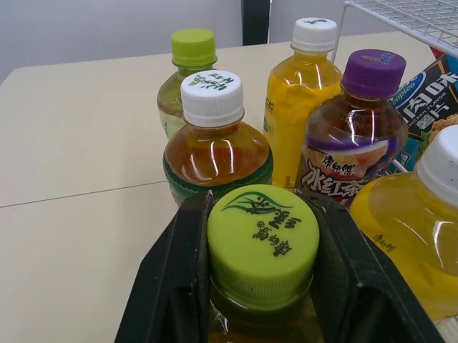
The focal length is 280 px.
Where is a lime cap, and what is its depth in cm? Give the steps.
Pixel: (193, 44)
Edge pixels: (172, 49), (215, 45)
Size in pixels = √((215 − 172)² + (49 − 45)²) = 43 px
Actual size ≈ 2.8 cm
Distance from the camera = focal length × actual size ÷ size in pixels = 280 × 2.8 ÷ 43 = 18.2 cm
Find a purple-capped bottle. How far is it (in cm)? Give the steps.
Pixel: (356, 132)
Edge pixels: (315, 110), (405, 141)
Size in pixels = √((405 − 315)² + (141 − 110)²) = 95 px
Actual size ≈ 5.5 cm
Distance from the camera = focal length × actual size ÷ size in pixels = 280 × 5.5 ÷ 95 = 16.2 cm
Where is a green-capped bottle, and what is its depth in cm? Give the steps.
Pixel: (265, 232)
Edge pixels: (210, 264), (313, 263)
Size in pixels = √((313 − 210)² + (264 − 263)²) = 103 px
Actual size ≈ 2.5 cm
Distance from the camera = focal length × actual size ÷ size in pixels = 280 × 2.5 ÷ 103 = 6.8 cm
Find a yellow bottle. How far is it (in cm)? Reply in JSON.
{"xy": [305, 78], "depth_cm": 20.5}
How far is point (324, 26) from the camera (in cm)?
19.0
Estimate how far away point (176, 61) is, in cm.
18.8
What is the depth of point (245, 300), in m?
0.07
